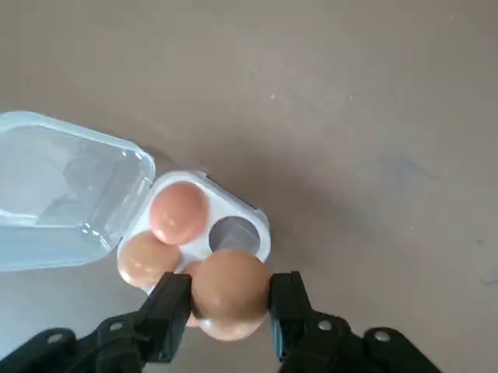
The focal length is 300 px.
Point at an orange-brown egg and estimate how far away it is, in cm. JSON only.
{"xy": [230, 281], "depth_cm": 12.4}
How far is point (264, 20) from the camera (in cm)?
23.0
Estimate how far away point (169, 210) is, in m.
0.206
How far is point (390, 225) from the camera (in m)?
0.248
